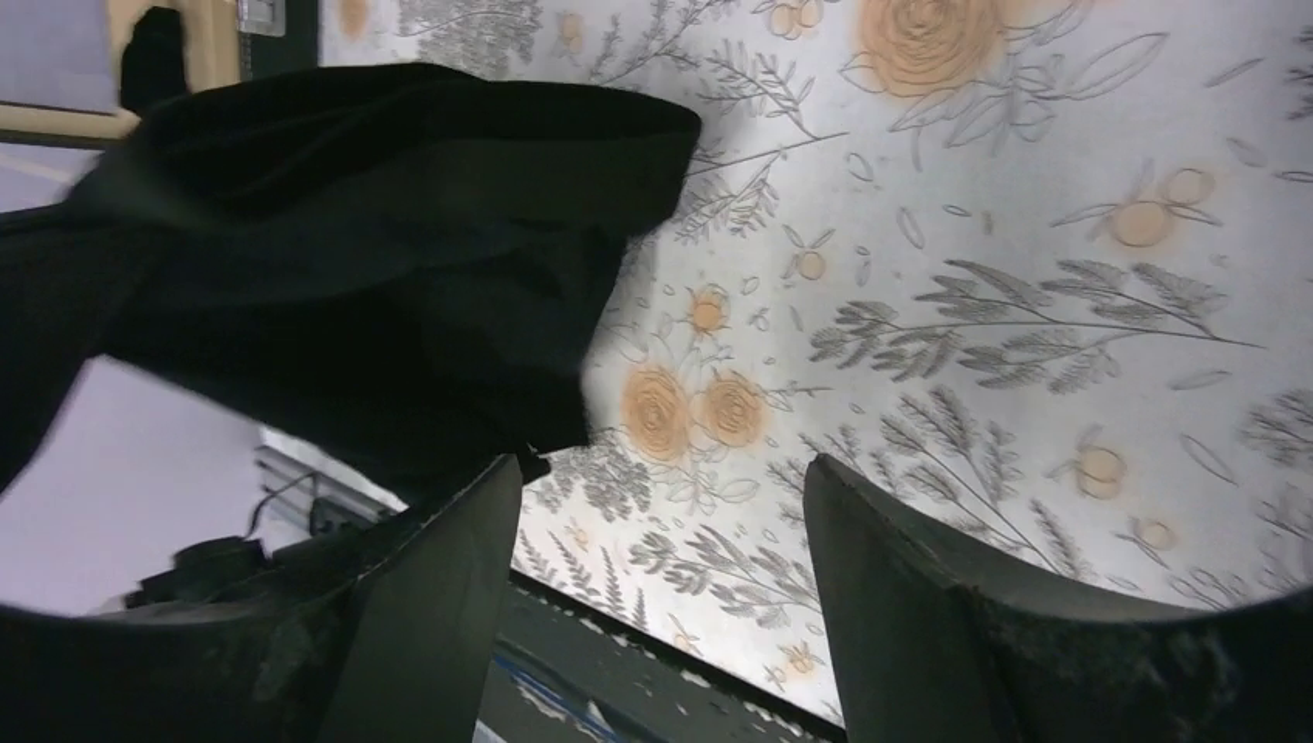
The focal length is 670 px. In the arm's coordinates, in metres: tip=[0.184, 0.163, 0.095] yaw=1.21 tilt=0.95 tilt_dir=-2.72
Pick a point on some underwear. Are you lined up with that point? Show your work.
Underwear: at (372, 248)
Where the gripper would land if it went straight down: (865, 383)
Error right in the image ≈ -0.096 m
Error up in the image ≈ 0.044 m
Image right, in the arm's axes = (cos(yaw), sin(yaw)) = (cos(1.21), sin(1.21)) = (0.353, 0.936)
Image up, in the arm's axes = (-sin(yaw), cos(yaw)) = (-0.936, 0.353)
Move = error right · image right + error up · image up = -0.096 · (0.353, 0.936) + 0.044 · (-0.936, 0.353) = (-0.075, -0.074) m
New position = tip + move = (0.184, 0.163) + (-0.075, -0.074) = (0.109, 0.089) m
Distance to move = √((-0.075)² + (-0.074)²) = 0.105 m
Lined up (within 0.02 m)? 0.105 ≥ 0.02, so no
